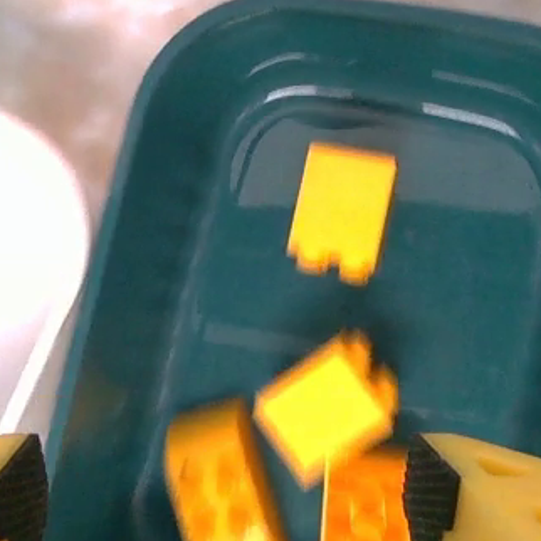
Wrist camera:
What up/down adjustment of the end effector, in its own frame, centers it on the dark teal plastic tub at [392, 12]? Use a full sentence.
The tool-frame vertical offset from the gripper line to the dark teal plastic tub at [392, 12] comes out to 0.040 m up.
Give the lateral move that would center the gripper on the dark teal plastic tub at [392, 12]. Use a full sentence.
The lateral shift required before the jaws line up with the dark teal plastic tub at [392, 12] is 0.053 m to the right.
